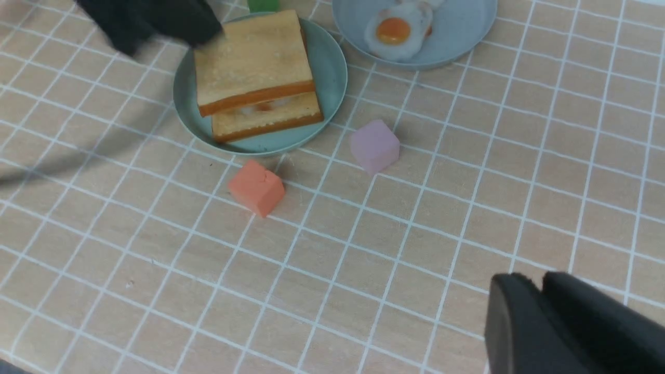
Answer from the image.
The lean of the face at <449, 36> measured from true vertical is 88 deg.
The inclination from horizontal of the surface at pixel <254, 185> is 5 deg.
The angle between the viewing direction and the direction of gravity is 27 deg.
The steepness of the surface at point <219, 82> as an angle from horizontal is 5 deg.
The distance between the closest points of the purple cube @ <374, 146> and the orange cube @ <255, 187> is 7.3 centimeters.
